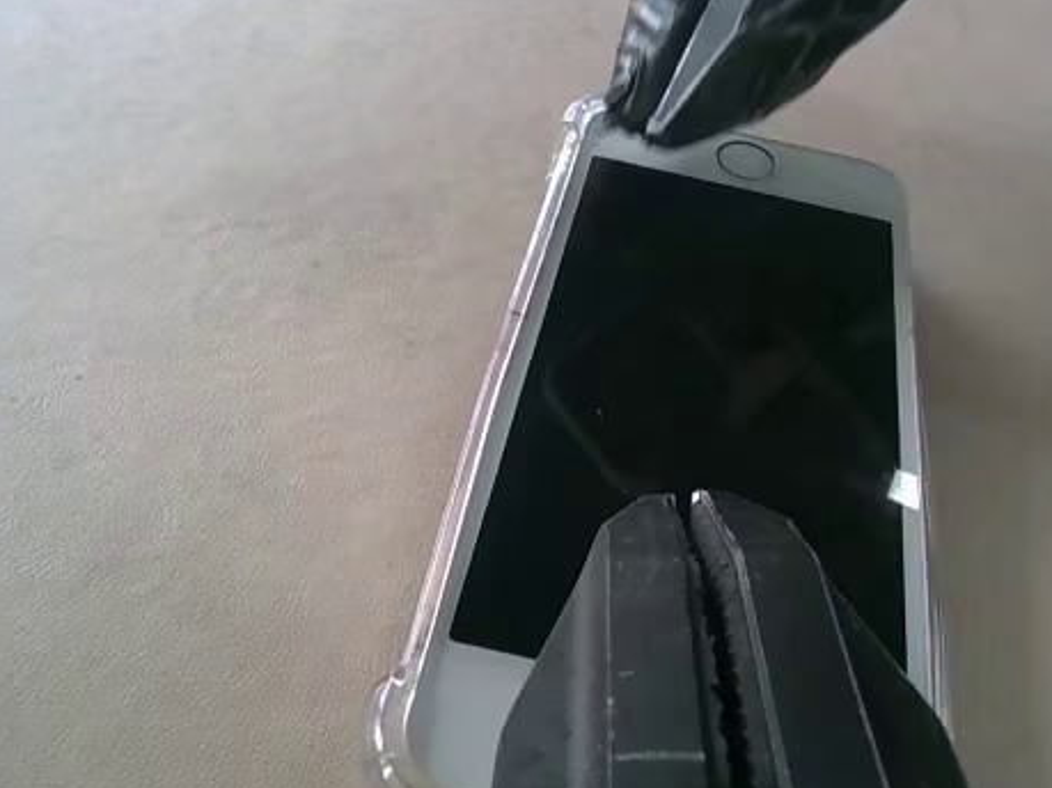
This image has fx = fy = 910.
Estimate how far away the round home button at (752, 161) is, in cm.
17.0
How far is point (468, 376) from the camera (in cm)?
13.2
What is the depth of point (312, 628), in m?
0.10
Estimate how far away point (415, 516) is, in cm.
11.6
